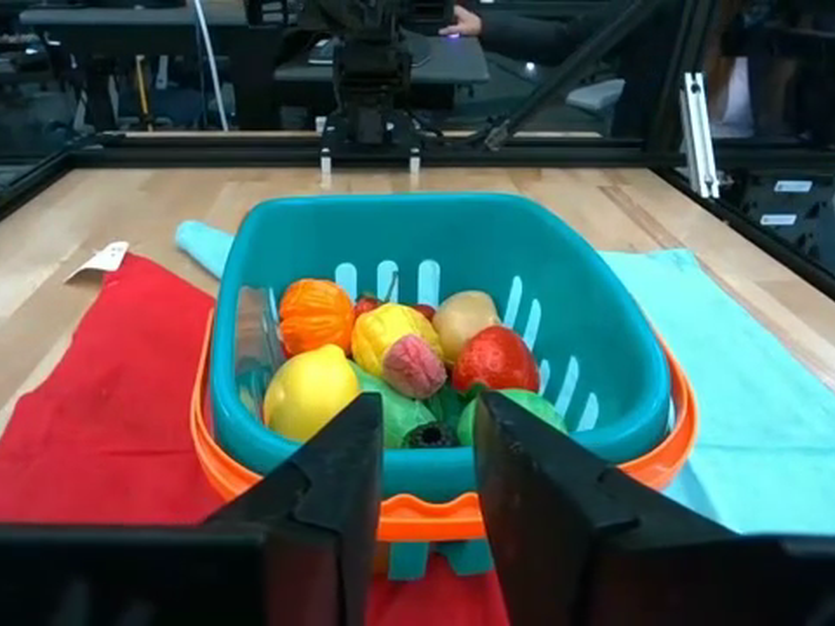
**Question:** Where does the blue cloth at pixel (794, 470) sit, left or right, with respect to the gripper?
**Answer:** right

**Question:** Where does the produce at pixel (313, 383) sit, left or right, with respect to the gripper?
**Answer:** left

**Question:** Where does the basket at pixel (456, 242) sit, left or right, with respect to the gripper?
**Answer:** right

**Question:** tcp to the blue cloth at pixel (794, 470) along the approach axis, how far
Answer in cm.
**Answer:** 14.0 cm

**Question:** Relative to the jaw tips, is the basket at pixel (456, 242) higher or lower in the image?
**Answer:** higher

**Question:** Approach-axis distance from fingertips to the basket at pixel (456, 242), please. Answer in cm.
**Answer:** 25.4 cm

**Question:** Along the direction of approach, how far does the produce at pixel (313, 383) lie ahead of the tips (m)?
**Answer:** 0.126 m

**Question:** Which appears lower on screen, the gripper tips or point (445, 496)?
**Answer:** point (445, 496)

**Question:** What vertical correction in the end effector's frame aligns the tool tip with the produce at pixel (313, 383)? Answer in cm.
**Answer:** down 5.5 cm

